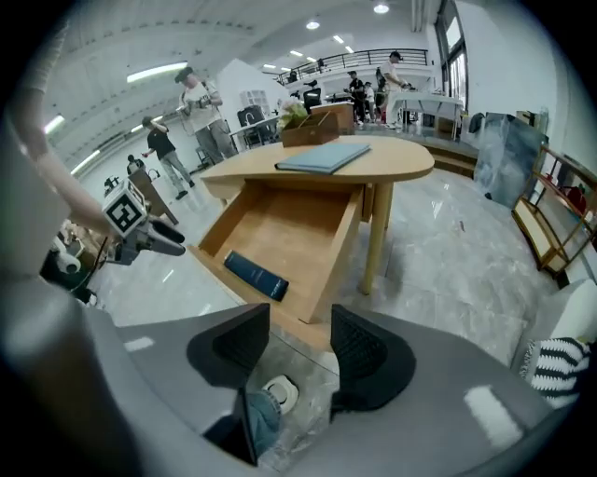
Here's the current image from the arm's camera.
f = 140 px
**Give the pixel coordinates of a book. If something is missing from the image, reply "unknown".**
(257, 275)

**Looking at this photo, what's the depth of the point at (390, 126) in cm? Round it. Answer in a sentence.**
The estimated depth of the point at (390, 126) from the camera is 214 cm.

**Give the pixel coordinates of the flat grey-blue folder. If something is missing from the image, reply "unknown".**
(321, 156)

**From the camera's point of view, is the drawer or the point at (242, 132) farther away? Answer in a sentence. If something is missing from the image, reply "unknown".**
Given the point at (242, 132) and the drawer, the farther one from the lens is the point at (242, 132).

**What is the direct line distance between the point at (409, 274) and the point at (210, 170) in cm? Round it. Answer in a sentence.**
The distance of the point at (409, 274) from the point at (210, 170) is about 104 cm.

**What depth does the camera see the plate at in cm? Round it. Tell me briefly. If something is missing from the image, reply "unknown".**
unknown

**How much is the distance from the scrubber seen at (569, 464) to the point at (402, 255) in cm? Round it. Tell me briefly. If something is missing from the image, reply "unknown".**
unknown

